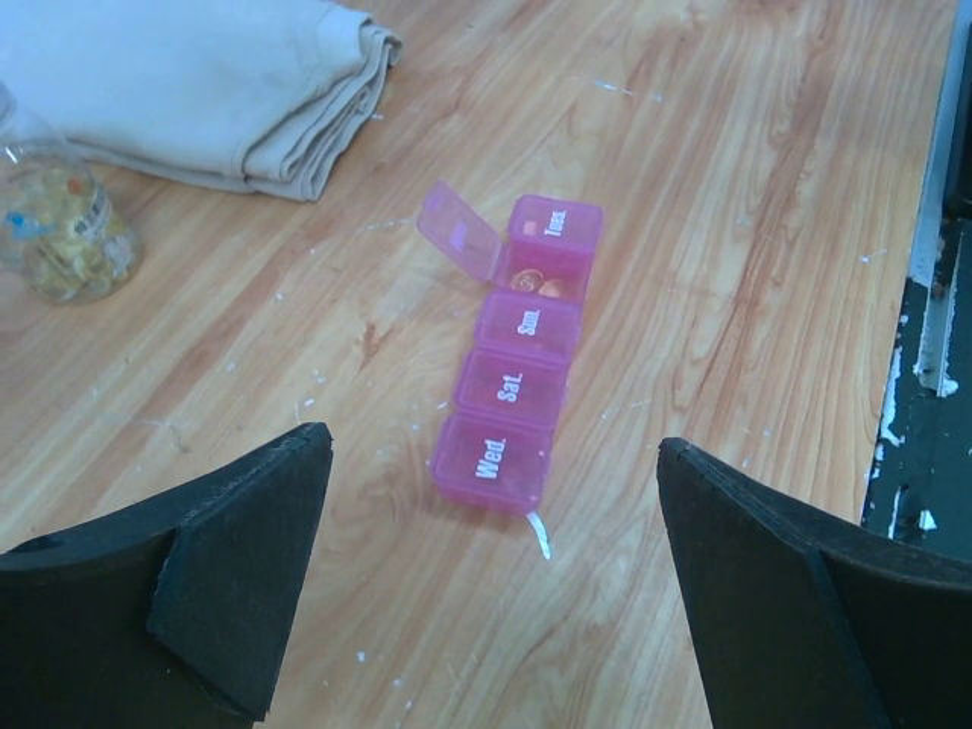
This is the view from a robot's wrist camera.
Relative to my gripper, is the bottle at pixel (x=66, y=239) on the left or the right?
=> left
